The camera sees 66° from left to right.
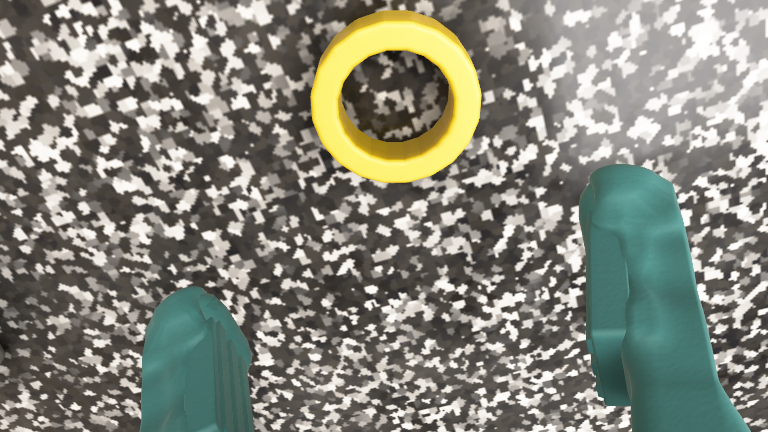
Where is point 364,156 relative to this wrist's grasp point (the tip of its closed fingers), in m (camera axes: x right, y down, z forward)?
(-0.010, -0.032, 0.084)

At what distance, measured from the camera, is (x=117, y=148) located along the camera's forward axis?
224mm

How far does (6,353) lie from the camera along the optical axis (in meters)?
0.278

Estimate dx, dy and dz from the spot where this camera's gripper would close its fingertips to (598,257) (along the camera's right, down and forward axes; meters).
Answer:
(0.031, -0.005, -0.029)

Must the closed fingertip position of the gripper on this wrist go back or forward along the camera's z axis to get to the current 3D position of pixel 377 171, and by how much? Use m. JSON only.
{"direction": "forward", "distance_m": 0.087}

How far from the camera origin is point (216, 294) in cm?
26.1

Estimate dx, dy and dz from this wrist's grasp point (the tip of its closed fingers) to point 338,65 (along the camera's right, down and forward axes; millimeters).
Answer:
(-18, -60, 67)

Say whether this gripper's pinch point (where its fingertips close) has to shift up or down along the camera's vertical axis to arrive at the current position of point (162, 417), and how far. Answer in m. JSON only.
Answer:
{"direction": "down", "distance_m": 0.023}

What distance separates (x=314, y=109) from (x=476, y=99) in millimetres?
54

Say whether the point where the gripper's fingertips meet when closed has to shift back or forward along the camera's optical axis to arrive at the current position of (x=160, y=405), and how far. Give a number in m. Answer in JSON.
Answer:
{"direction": "back", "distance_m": 0.021}

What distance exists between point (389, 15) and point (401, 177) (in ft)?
0.182

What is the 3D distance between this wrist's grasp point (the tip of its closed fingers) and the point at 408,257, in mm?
129

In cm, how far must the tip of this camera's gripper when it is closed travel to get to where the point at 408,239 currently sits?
12.4

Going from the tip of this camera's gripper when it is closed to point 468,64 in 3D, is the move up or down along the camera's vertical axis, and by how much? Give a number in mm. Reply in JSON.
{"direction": "up", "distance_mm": 60}

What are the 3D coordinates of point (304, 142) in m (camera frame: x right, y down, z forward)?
(-0.030, -0.028, 0.223)

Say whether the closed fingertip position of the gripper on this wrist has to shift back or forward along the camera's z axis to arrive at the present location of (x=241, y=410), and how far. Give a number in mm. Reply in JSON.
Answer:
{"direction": "back", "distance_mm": 18}

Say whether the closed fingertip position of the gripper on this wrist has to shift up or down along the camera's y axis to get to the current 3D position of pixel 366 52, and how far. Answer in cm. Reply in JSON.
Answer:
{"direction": "up", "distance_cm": 6.3}

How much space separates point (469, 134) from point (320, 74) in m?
0.054

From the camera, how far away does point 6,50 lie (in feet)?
0.670

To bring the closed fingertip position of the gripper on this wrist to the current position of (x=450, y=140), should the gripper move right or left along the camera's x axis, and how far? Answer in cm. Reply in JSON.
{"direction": "right", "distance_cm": 1.9}
